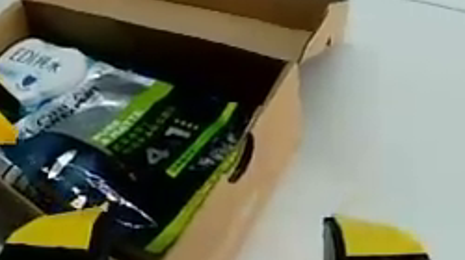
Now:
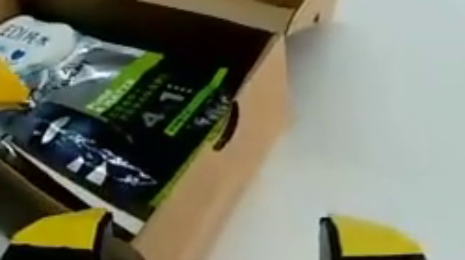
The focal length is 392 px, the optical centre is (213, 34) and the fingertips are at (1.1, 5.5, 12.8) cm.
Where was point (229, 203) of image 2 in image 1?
[242, 234]
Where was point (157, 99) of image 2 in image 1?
[162, 134]
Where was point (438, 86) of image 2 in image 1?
[448, 105]
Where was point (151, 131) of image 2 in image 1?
[153, 169]
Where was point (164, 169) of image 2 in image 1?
[169, 209]
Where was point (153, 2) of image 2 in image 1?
[162, 29]
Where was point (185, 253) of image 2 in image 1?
out of view
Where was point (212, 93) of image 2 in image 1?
[220, 131]
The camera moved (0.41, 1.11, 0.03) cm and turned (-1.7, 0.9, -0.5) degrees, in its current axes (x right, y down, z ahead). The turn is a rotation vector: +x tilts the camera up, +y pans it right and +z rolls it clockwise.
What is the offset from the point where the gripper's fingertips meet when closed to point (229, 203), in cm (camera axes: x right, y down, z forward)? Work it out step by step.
Same point in image 1: (242, 234)
Lens distortion: too large to triangulate
Depth by eye ≈ 22.3 cm
Right of the camera ≈ 1.0 cm
Down from the camera ≈ 10.3 cm
Offset = (right, down, depth) - fingertips = (1.0, 10.3, 22.3) - (1.1, 5.5, 12.8) = (-0.1, 4.8, 9.5) cm
Would the fingertips close on that exact spot? no
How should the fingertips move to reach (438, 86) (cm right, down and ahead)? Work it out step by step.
Same point in image 1: (448, 105)
Lens distortion: too large to triangulate
Depth by eye ≈ 29.7 cm
Right of the camera ≈ 19.3 cm
Down from the camera ≈ 4.5 cm
Offset = (right, down, depth) - fingertips = (19.3, 4.5, 29.7) - (1.1, 5.5, 12.8) = (18.2, -1.0, 16.9) cm
Would the fingertips close on that exact spot? no
